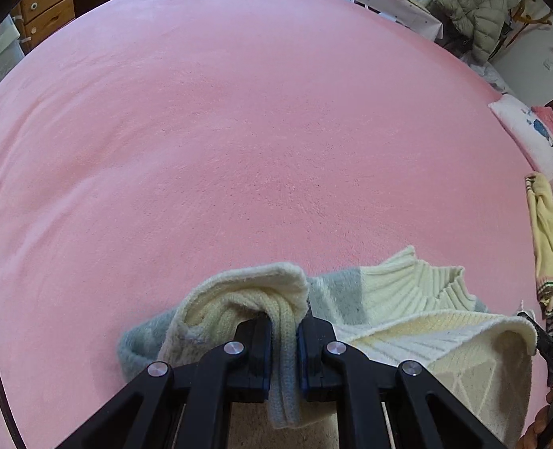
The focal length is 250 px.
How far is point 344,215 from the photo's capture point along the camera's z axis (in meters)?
0.20

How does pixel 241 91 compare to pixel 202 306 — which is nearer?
pixel 202 306

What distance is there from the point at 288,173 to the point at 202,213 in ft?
0.26

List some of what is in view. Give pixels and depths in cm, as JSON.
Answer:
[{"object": "pink bed", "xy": [240, 148], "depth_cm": 20.5}]

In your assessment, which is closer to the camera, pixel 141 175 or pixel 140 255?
pixel 140 255

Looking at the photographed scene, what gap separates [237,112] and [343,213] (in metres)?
0.14

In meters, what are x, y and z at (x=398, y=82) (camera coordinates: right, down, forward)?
(0.220, -0.263, 0.351)

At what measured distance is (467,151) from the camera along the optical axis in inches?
13.15

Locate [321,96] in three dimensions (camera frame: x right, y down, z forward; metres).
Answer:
(0.054, -0.155, 0.263)

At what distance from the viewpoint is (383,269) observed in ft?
0.59

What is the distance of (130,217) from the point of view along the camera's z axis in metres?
0.16

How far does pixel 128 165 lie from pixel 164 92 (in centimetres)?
9.7

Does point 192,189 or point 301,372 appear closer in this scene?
point 301,372

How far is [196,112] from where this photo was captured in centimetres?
21.0

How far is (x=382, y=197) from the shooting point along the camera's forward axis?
224 mm

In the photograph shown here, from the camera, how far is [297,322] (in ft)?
0.34

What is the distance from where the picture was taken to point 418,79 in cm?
39.6

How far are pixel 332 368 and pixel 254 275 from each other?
53mm
